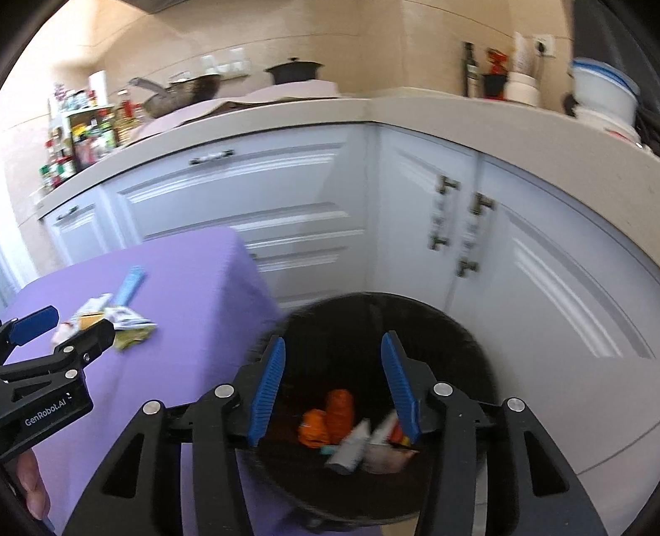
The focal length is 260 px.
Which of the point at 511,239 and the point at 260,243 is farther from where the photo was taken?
the point at 260,243

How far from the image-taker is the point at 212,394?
6.8 centimetres

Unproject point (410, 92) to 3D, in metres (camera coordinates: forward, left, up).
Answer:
(0.574, -0.224, 0.499)

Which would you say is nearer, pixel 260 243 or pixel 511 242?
pixel 511 242

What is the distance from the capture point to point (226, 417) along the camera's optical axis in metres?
0.063

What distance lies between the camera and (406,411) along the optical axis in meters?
0.073

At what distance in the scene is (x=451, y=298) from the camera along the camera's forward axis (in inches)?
15.04

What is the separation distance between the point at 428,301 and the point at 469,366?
224mm

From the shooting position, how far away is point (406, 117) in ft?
1.234

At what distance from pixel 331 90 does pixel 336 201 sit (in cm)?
32.9

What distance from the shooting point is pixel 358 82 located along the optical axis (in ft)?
3.064

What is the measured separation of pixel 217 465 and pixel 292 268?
0.755m

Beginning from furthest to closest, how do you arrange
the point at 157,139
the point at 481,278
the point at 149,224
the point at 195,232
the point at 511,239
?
the point at 149,224, the point at 157,139, the point at 195,232, the point at 481,278, the point at 511,239

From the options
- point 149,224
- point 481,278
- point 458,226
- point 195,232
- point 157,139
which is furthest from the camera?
point 149,224

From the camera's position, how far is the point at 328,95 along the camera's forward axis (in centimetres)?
56.8

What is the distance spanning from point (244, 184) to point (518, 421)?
0.685 metres

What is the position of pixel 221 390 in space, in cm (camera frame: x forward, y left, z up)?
(7.1, 3.5, -4.0)

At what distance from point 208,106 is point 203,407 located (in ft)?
2.398

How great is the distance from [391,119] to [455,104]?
0.234 metres

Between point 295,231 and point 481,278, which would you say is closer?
point 481,278

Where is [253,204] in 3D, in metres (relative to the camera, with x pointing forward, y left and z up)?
(0.654, 0.205, 0.172)

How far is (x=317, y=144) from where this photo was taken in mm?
586

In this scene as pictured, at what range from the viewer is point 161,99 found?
1.800ft
